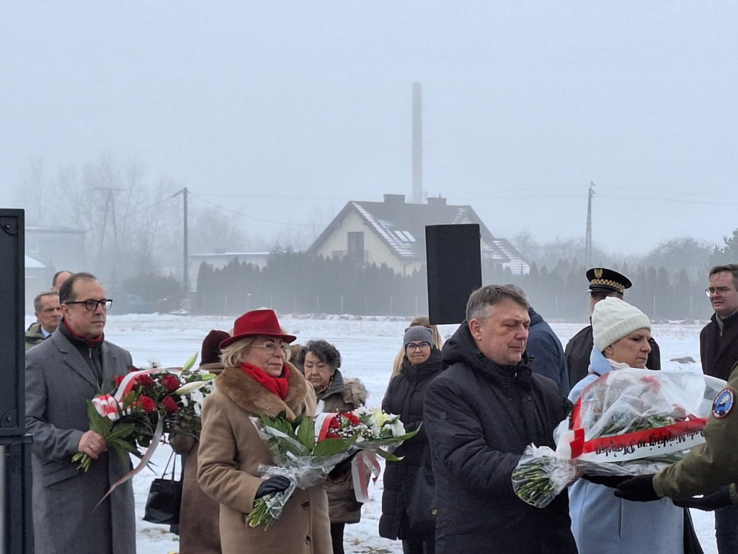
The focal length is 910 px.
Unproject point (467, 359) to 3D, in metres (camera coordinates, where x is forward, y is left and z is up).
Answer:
(3.60, -0.39, -0.33)

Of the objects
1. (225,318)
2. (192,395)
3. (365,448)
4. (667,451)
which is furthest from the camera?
(225,318)

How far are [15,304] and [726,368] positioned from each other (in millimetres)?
5298

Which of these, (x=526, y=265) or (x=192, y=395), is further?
(x=526, y=265)

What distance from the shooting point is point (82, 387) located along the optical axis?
4809 millimetres

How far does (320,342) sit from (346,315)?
119 feet

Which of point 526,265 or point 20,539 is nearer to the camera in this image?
point 20,539

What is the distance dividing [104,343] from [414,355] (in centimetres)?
211

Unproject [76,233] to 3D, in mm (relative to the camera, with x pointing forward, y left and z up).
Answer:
(57000, 18391, 2737)

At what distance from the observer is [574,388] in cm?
404

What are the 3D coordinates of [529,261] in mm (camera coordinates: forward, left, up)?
(47188, -8334, 805)

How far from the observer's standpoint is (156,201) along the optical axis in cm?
6088

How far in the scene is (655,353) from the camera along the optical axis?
5750mm

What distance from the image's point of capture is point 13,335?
272 cm

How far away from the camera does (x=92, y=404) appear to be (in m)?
4.60

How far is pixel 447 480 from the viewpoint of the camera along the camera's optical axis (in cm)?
361

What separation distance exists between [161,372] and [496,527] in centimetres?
221

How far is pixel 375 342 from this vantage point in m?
28.1

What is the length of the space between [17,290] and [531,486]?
1.84 m

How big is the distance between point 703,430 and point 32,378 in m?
3.28

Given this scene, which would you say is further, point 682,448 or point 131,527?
point 131,527

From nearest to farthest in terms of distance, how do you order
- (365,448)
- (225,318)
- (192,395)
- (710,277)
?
(365,448) < (192,395) < (710,277) < (225,318)

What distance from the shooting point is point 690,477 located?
10.2 feet
